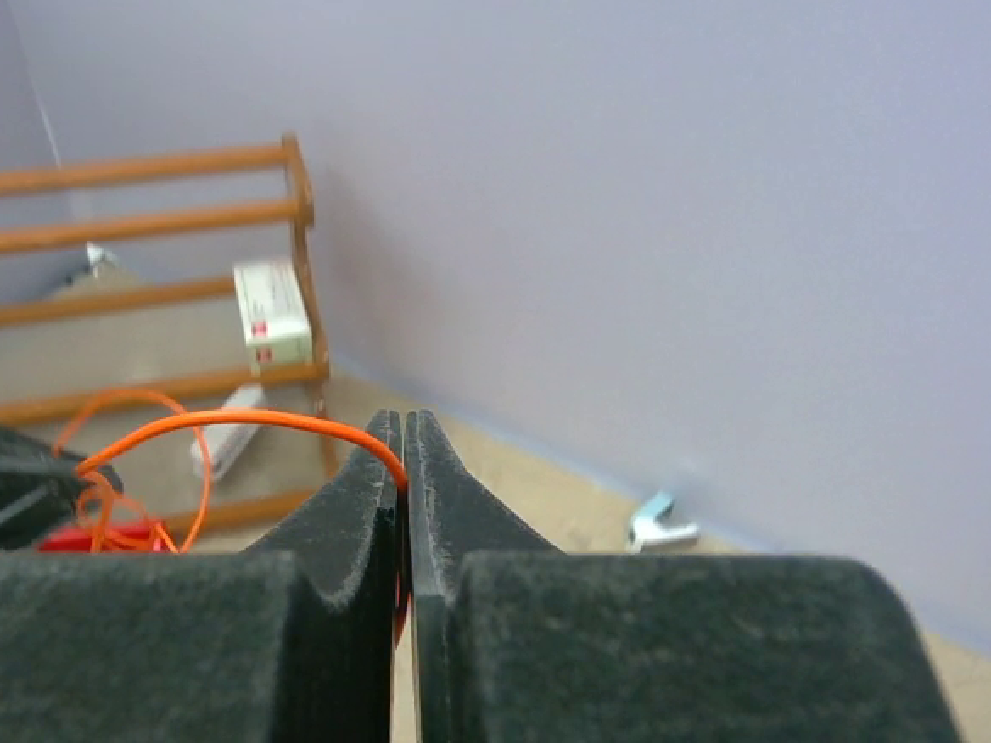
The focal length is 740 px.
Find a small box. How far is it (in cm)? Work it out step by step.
Pixel: (268, 292)
Opposite edges: (242, 319), (304, 307)
Size in the image = sqrt((304 - 242)^2 + (319 - 307)^2) = 63 px
Real size: about 5.3 cm
Distance = focal length * real size / size in the image = 740 * 5.3 / 63 = 62.3 cm
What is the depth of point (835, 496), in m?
0.623
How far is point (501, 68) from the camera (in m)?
0.539
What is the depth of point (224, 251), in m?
0.826
